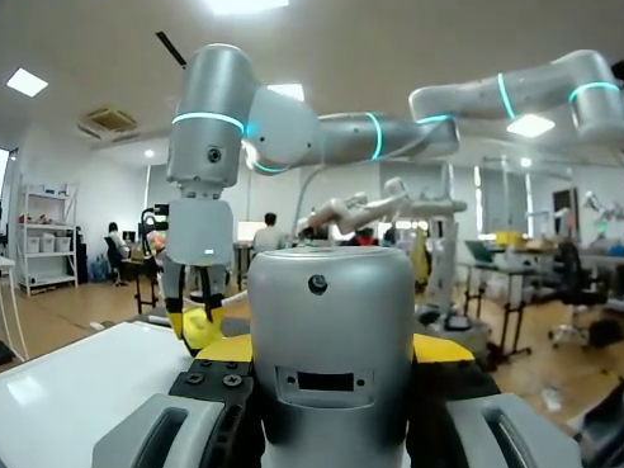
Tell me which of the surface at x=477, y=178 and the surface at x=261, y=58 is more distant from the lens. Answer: surface at x=477, y=178
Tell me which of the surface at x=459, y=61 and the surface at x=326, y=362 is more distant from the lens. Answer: surface at x=459, y=61
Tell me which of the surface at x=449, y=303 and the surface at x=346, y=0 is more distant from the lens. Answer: surface at x=449, y=303
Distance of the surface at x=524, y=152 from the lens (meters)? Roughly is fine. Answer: 3.7
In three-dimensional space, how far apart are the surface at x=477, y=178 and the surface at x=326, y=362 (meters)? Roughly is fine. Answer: 5.8
